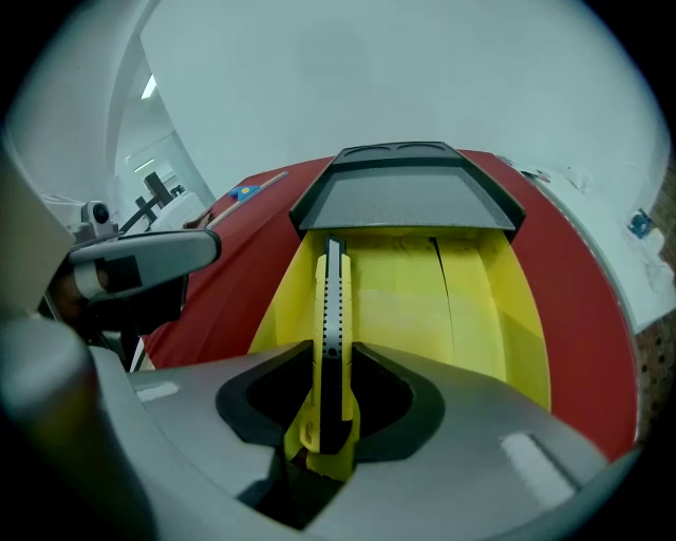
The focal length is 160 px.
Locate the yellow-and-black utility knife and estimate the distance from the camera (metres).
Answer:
(332, 316), 0.104 metres

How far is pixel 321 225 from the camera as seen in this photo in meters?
0.147

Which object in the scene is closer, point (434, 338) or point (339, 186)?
point (434, 338)

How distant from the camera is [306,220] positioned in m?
0.157

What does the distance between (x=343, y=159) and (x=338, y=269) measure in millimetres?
186

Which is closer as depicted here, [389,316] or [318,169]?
[389,316]

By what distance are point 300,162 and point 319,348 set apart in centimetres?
59.2

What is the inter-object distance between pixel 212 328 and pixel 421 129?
58.7 cm

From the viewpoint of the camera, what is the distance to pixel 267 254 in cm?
21.6

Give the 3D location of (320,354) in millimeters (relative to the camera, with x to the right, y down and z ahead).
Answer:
(-13, 56, 97)

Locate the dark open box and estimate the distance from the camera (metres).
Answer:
[407,194], 0.147 metres

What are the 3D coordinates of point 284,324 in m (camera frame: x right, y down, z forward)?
(-0.046, 0.047, 0.125)

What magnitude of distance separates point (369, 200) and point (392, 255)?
61 mm

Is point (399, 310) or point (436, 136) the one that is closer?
point (399, 310)

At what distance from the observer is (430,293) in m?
0.125

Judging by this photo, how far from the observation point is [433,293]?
12.4 cm

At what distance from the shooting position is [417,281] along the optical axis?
0.134 m

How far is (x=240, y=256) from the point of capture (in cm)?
23.0

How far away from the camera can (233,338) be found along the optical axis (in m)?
0.146
